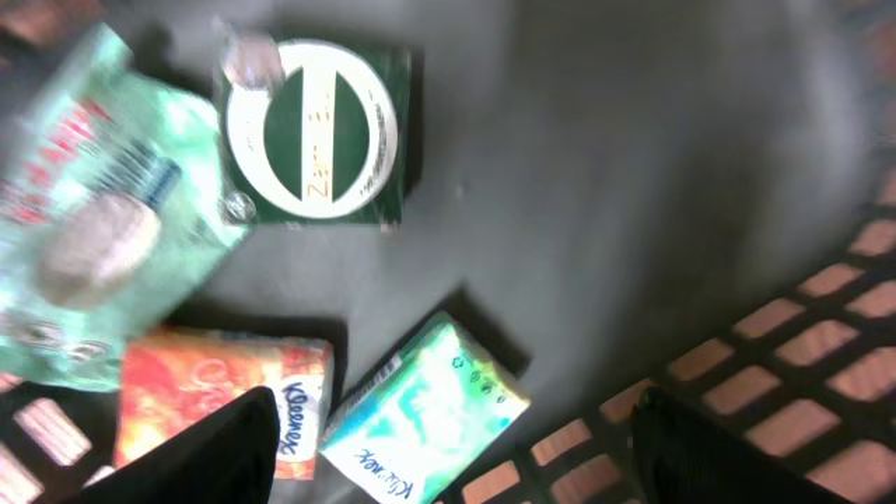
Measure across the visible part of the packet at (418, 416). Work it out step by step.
Actual size ≈ 5.3 cm
Edge pixels: (377, 374), (466, 466)
Size in the image = √((466 - 377)² + (466 - 374)²) = 128 px
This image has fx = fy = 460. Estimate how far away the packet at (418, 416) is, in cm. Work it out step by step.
Distance = focal length · actual size / size in the image = 460 · 5.3 / 128 = 19.0 cm
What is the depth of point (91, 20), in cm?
14.9
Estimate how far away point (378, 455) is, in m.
0.184
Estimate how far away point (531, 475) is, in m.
0.194
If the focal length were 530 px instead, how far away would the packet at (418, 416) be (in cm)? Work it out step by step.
Distance = focal length · actual size / size in the image = 530 · 5.3 / 128 = 21.9 cm
